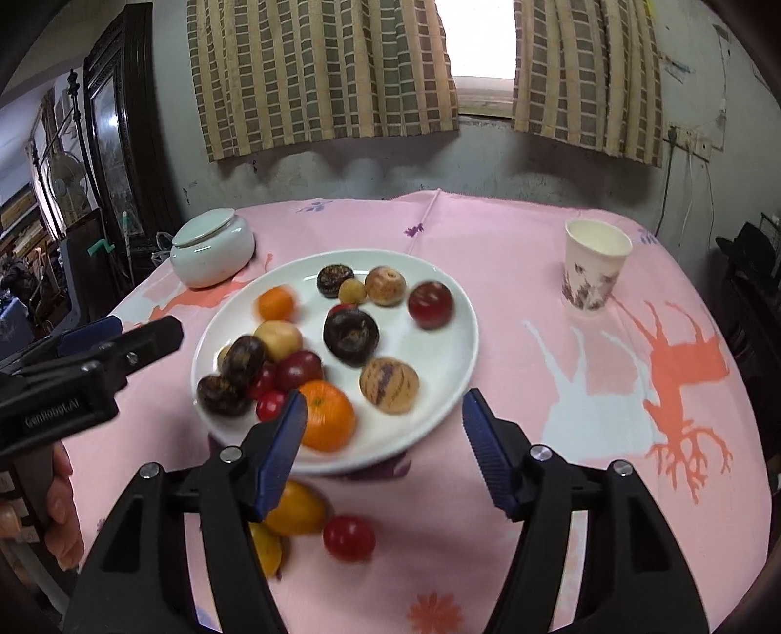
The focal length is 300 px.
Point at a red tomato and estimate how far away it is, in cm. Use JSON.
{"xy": [349, 538], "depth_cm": 13.3}
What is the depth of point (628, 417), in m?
0.171
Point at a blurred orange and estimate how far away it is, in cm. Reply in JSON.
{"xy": [275, 303], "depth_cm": 26.7}
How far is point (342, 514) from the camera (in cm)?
16.3
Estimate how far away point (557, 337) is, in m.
0.248
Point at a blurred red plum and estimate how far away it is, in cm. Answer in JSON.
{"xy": [430, 303], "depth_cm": 25.3}
